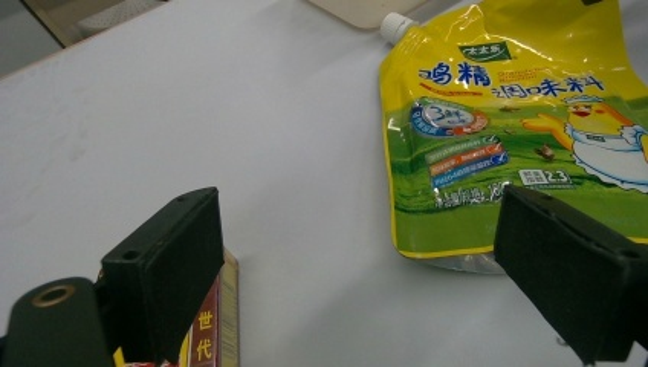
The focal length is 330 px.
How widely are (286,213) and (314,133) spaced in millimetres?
60

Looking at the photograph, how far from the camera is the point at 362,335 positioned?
14.2 centimetres

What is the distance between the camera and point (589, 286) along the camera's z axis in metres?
0.064

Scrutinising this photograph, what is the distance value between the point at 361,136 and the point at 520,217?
0.440 ft

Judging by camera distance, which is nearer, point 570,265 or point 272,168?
point 570,265

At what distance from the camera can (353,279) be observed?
0.516ft

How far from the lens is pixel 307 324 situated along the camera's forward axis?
149 mm

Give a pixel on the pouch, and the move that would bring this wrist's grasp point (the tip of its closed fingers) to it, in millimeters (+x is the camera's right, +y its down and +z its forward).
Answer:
(518, 130), offset (86, -34, 49)

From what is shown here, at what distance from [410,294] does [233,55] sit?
245 mm

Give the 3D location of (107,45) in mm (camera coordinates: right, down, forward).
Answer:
(-225, -144, 342)

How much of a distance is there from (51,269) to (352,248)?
17.5 centimetres

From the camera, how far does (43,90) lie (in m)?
0.309

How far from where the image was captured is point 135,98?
0.907ft

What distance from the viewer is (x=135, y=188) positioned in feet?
0.710

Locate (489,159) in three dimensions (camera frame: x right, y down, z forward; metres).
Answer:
(0.073, -0.011, 0.146)

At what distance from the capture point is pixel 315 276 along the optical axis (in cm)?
16.1

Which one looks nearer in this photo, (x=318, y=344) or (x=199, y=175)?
(x=318, y=344)

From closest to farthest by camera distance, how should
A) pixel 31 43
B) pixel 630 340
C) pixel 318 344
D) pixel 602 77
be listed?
pixel 630 340
pixel 318 344
pixel 602 77
pixel 31 43
